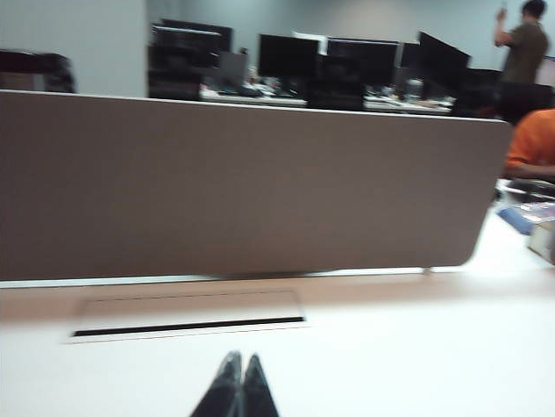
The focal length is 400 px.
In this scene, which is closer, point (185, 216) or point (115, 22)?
point (185, 216)

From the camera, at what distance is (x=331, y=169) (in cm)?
72.7

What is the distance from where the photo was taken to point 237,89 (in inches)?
106.44

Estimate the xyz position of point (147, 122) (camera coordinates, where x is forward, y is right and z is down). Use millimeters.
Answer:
(635, -205, -136)

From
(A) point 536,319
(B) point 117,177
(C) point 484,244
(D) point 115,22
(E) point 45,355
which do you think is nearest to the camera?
(E) point 45,355

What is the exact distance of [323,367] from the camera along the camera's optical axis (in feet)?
1.98

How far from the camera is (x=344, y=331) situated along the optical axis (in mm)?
684

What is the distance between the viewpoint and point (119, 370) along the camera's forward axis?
56.9 cm

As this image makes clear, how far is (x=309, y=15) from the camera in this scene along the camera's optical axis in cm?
489.7

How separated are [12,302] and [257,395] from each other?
0.76 metres

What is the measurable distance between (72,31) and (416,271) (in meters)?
2.31

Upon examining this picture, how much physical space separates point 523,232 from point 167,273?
1.02m

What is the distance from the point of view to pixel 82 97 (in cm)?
60.5

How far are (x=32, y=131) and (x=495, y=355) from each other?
81.9 cm

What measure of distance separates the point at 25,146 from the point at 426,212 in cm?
72.2

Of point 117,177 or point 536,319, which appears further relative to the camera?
point 536,319

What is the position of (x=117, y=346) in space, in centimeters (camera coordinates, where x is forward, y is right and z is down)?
(61.2, -24.3, 21.0)

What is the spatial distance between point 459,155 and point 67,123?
0.69 metres

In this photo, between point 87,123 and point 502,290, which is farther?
point 502,290

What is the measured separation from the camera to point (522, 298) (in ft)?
2.72

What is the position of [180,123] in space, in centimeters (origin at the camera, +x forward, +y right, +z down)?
(64.5, -15.7, -13.7)

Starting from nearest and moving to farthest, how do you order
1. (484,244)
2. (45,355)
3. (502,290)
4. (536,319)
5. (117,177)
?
(45,355) < (117,177) < (536,319) < (502,290) < (484,244)

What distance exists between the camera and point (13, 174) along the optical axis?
0.63 m
